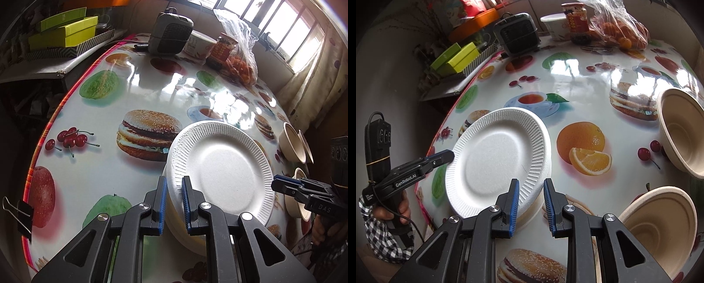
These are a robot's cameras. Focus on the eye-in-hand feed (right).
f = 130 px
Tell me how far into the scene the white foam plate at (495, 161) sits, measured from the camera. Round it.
roughly 7 inches

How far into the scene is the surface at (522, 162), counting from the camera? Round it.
roughly 6 inches

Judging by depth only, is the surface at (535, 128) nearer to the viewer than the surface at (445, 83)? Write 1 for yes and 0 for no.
1

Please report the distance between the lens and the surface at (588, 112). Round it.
roughly 7 inches

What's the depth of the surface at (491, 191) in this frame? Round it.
roughly 6 inches

